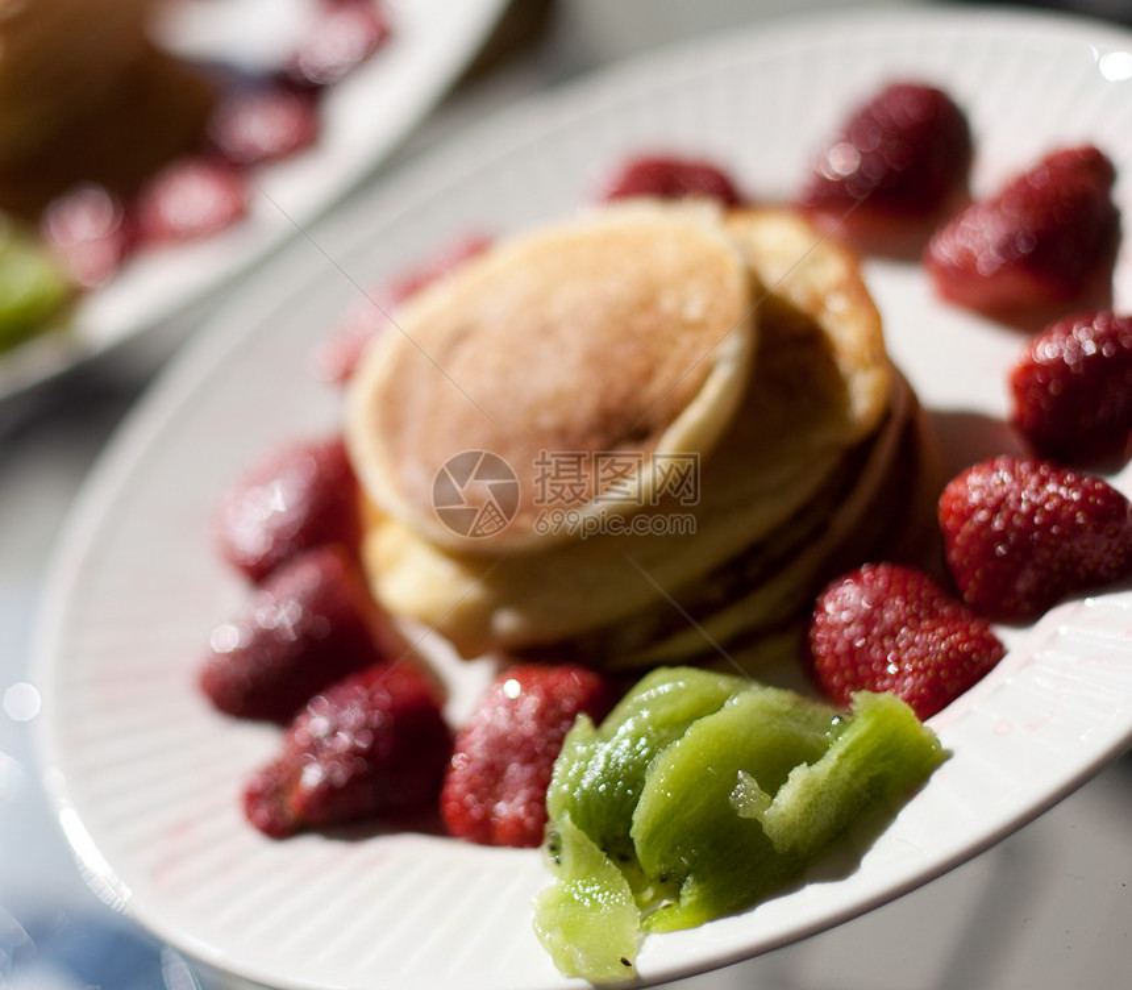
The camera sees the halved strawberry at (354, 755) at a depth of 0.279 m.
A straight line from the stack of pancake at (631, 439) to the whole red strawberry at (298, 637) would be 0.070 m long.
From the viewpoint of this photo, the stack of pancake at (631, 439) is 0.278 m away.
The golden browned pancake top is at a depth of 0.285 m.
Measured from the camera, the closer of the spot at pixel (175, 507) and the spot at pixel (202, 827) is the spot at pixel (202, 827).
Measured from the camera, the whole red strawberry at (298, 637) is 0.302 m away.
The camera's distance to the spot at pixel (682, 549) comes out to 0.276 m.
